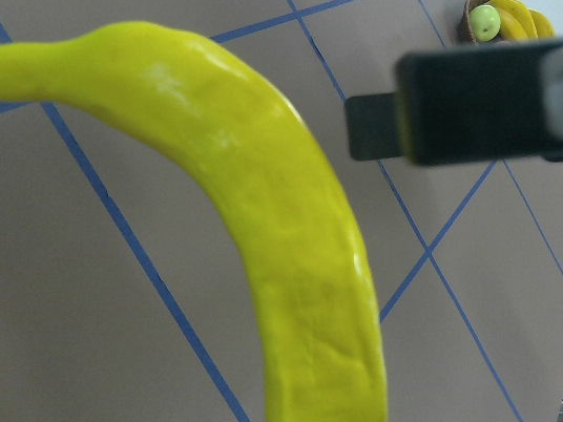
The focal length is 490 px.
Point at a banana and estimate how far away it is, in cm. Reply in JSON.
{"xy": [161, 84], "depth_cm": 12.8}
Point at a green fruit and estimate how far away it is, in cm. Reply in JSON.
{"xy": [485, 17], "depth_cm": 102.3}
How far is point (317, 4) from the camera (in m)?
0.732
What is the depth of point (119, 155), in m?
0.448
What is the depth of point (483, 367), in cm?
74.2
